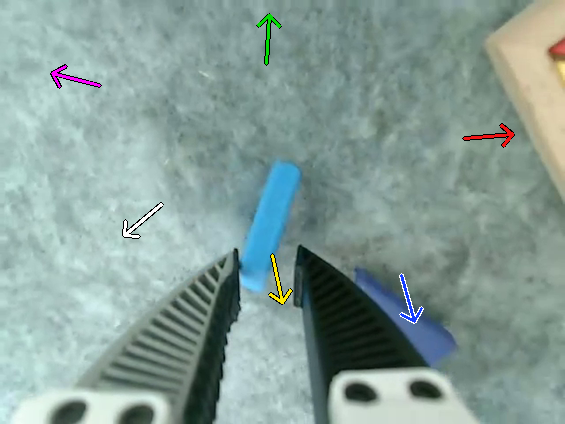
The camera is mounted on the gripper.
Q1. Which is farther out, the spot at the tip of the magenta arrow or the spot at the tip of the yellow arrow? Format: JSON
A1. {"answer": "spot at the tip of the yellow arrow"}

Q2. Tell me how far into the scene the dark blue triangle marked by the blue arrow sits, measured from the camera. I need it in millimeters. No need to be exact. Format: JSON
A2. {"answer_mm": 142}

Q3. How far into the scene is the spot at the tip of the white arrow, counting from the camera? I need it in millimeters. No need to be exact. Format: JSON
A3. {"answer_mm": 136}

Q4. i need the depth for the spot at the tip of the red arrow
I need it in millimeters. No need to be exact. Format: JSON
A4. {"answer_mm": 123}

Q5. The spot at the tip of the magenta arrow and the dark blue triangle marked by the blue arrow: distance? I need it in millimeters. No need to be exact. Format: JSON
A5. {"answer_mm": 140}

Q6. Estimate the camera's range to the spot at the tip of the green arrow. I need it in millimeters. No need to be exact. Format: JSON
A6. {"answer_mm": 109}

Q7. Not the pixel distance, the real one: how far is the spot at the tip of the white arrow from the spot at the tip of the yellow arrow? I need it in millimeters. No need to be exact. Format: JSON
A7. {"answer_mm": 61}

